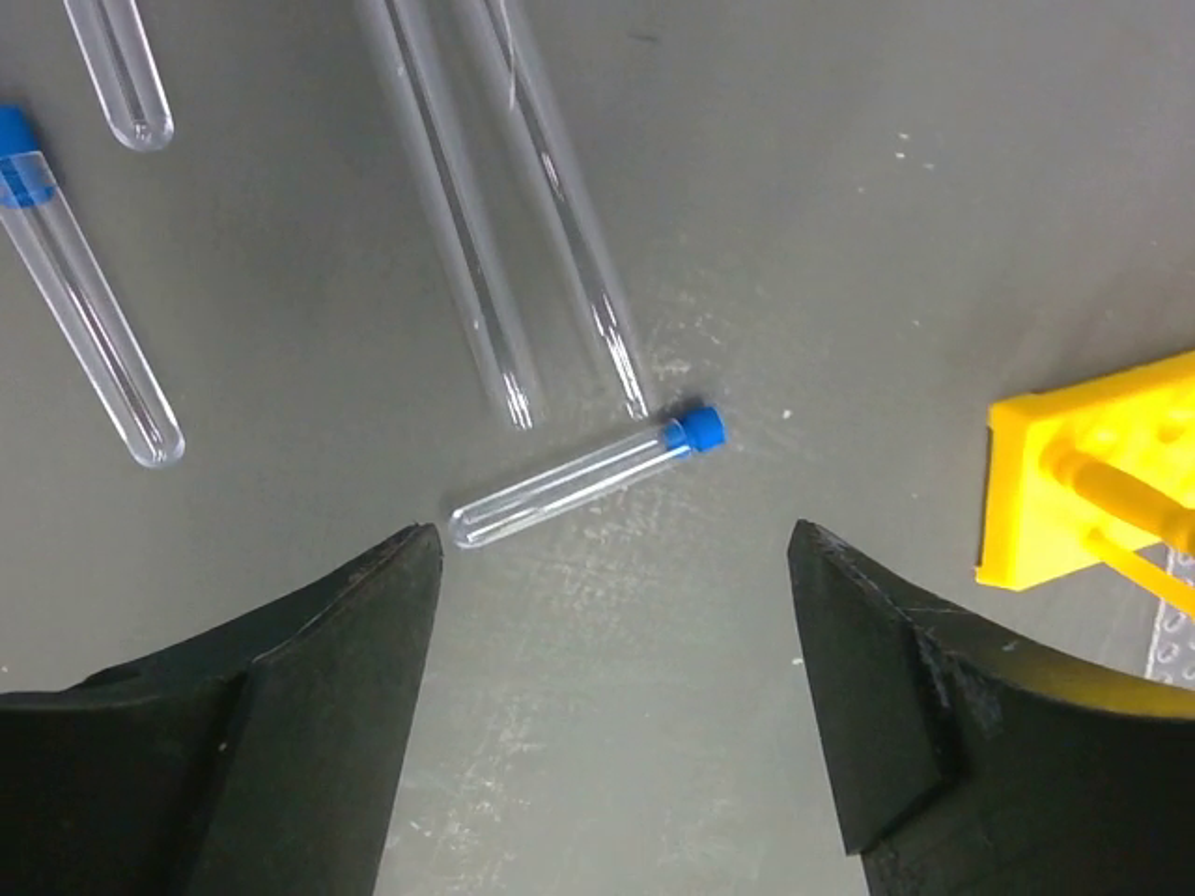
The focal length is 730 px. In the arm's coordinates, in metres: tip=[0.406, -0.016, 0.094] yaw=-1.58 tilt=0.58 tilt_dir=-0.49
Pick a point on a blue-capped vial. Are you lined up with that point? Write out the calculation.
Blue-capped vial: at (34, 213)
Where the gripper would land: (542, 428)
Offset right in the image ≈ -0.113 m
Offset up in the image ≈ 0.064 m
Image right, in the arm's axes = (cos(yaw), sin(yaw)) = (cos(-1.58), sin(-1.58)) = (-0.009, -1.000)
Image up, in the arm's axes = (-sin(yaw), cos(yaw)) = (1.000, -0.009)
Move = offset right × image right + offset up × image up = -0.113 × (-0.009, -1.000) + 0.064 × (1.000, -0.009) = (0.065, 0.112) m
Goal = tip + move = (0.406, -0.016) + (0.065, 0.112) = (0.471, 0.096) m
Distance to move = √(0.065² + 0.112²) = 0.129 m
Lined up (within 0.02 m)? 0.129 ≥ 0.02, so no
